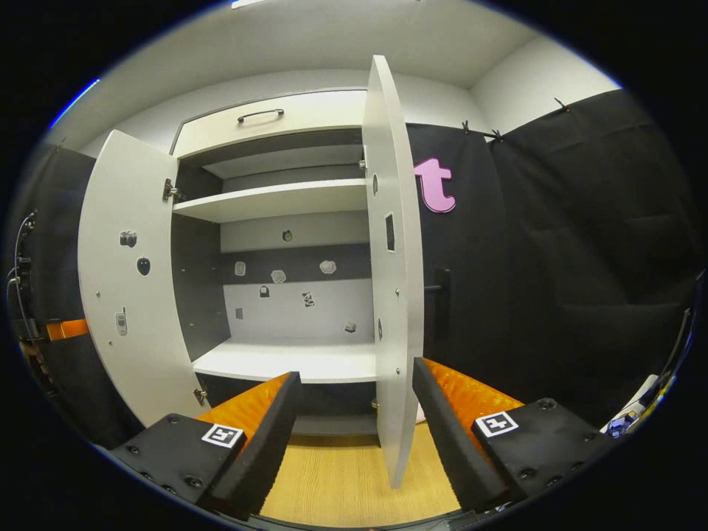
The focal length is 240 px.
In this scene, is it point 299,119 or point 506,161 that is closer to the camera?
point 299,119

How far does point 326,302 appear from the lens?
72.6 cm

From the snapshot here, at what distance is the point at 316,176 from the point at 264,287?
1.422ft

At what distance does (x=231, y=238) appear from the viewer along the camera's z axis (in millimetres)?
696

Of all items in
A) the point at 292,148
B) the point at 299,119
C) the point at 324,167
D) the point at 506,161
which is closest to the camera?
the point at 299,119

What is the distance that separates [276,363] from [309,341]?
0.189 meters

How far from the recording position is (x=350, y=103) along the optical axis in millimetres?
416

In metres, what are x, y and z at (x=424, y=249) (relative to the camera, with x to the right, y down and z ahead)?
(0.278, -0.072, 0.899)

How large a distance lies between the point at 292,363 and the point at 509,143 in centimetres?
137.2

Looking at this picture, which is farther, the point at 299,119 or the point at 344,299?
the point at 344,299

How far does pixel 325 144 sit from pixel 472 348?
1.035 m

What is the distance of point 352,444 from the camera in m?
0.500

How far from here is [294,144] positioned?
491 millimetres

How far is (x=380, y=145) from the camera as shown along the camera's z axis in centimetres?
25.0

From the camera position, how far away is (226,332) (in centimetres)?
67.1

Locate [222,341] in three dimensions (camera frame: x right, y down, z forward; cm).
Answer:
(-41.8, 27.3, 63.0)

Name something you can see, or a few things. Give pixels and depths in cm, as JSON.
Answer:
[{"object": "shoe cabinet", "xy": [279, 199], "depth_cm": 49.3}]

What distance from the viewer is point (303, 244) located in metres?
0.719
